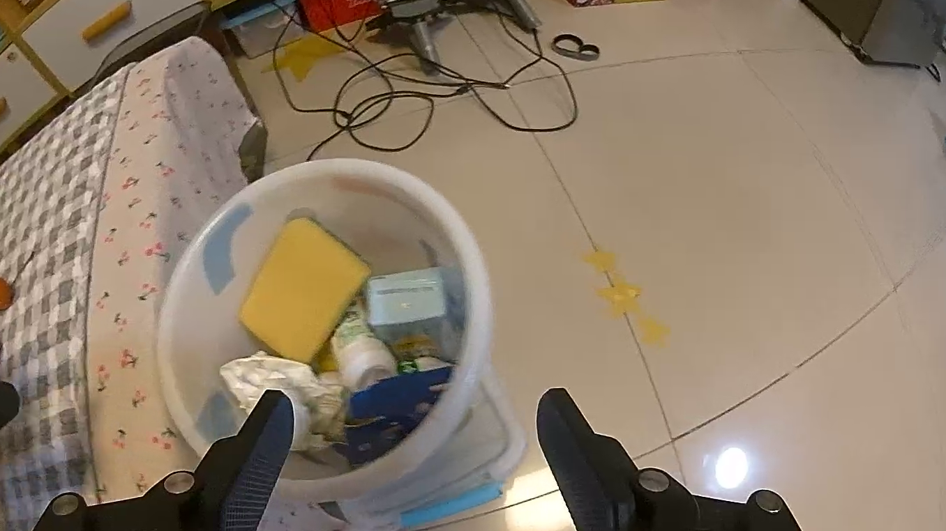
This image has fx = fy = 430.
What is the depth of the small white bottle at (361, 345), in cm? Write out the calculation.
Actual span ~ 3.1 cm
Endpoints: (337, 361), (376, 337)
Span in the image = sqrt((376 - 337)**2 + (361 - 337)**2) = 46 px
Distance from the camera = focal length * actual span / span in the image = 430 * 3.1 / 46 = 29.0 cm
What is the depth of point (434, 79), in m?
0.685
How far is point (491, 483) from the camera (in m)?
0.327
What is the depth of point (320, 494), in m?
0.173
